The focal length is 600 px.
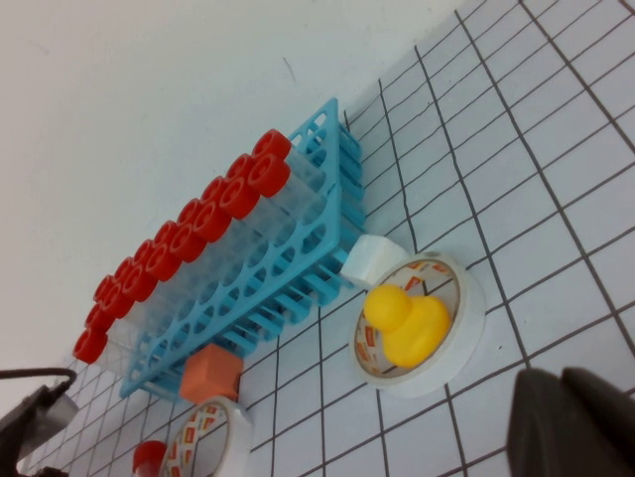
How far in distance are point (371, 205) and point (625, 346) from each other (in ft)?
0.751

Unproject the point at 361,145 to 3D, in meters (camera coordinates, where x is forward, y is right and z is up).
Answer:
(0.517, 0.044, 0.087)

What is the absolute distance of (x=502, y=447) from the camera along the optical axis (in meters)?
0.273

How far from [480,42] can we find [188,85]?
262 mm

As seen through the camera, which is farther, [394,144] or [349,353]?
[394,144]

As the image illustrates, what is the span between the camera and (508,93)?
1.345ft

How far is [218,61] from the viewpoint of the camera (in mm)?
546

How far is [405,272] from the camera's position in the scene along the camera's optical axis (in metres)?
0.367

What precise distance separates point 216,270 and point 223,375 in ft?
0.250

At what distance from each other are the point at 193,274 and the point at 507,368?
24.2 cm

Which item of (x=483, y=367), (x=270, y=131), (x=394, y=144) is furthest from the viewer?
(x=394, y=144)

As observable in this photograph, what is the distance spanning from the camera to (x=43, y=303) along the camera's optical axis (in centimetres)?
73.8

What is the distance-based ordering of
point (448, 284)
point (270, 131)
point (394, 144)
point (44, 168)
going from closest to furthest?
point (448, 284) → point (270, 131) → point (394, 144) → point (44, 168)

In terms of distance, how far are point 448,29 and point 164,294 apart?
32.6 cm

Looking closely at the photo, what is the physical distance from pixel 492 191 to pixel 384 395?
140 millimetres

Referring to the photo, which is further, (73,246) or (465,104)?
(73,246)

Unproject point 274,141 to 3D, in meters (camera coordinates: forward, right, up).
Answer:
(0.414, -0.025, 0.072)

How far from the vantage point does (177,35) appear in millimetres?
528

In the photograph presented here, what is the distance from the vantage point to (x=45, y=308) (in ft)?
2.439

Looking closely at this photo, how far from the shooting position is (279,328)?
0.448 meters

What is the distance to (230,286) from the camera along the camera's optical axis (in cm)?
44.5

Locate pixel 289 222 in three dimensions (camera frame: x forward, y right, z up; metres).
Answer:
(0.422, -0.015, 0.017)

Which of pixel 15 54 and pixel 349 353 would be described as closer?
pixel 349 353
